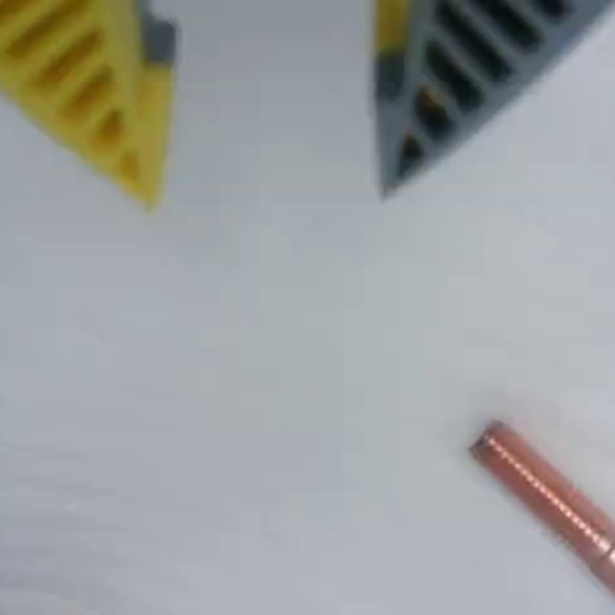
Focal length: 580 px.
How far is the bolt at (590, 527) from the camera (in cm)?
19.7
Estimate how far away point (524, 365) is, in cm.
19.8
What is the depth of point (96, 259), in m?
0.20
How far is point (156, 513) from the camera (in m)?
0.19
